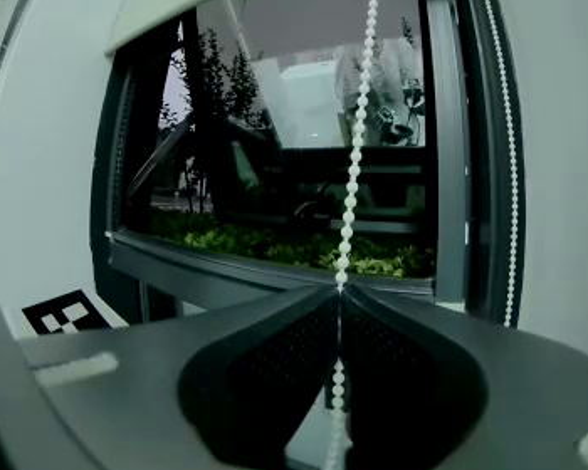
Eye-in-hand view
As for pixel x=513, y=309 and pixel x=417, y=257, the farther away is pixel x=417, y=257.
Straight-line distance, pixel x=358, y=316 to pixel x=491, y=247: 180 mm.
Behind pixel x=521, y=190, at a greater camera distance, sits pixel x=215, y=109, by 534 mm.
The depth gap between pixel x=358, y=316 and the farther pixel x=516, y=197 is 73 mm.
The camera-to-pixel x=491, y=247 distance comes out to 194 mm.
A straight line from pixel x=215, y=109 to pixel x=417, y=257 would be 753 mm long.
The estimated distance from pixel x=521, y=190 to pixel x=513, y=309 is 115 mm.
